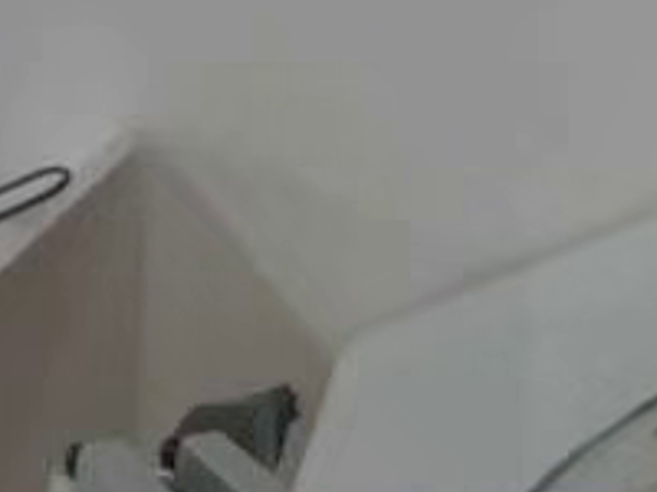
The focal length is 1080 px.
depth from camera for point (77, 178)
Depth: 67.4 cm.
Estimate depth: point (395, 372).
Its depth is about 70.1 cm.
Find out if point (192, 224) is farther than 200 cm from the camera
Nope
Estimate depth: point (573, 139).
It's roughly 70.0 cm from the lens.
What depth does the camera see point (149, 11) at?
The camera is 73.3 cm from point (149, 11).
